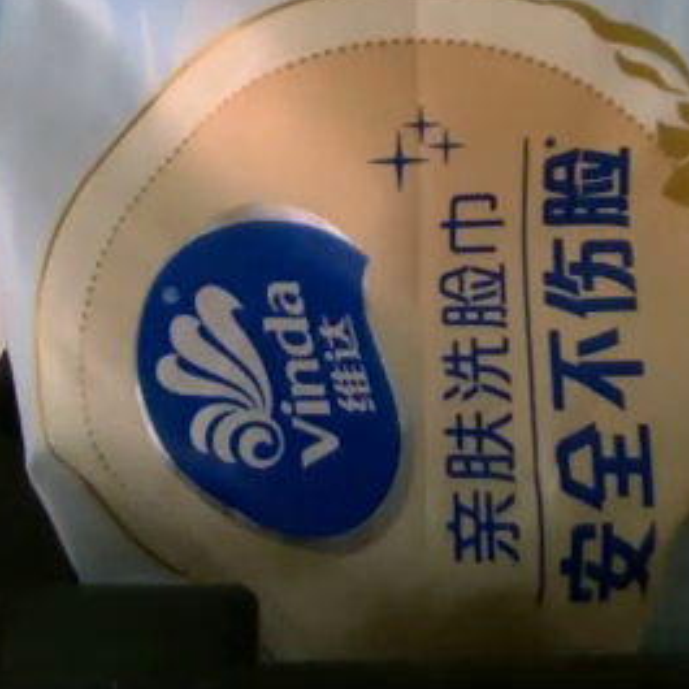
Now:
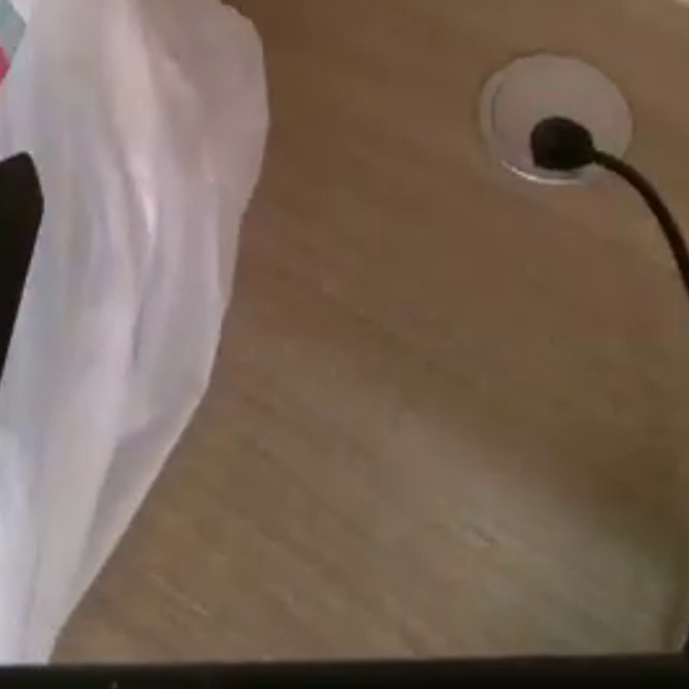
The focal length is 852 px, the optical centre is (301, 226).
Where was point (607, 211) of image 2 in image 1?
out of view
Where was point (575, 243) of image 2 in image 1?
out of view
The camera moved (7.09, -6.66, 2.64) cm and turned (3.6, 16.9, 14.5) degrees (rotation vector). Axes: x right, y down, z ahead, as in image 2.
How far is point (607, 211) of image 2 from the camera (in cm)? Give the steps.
In image 1: out of view, so can't triangulate
Depth by eye ~ 32.1 cm
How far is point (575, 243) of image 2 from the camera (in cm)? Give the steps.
In image 1: out of view, so can't triangulate
Depth by eye ~ 31.5 cm
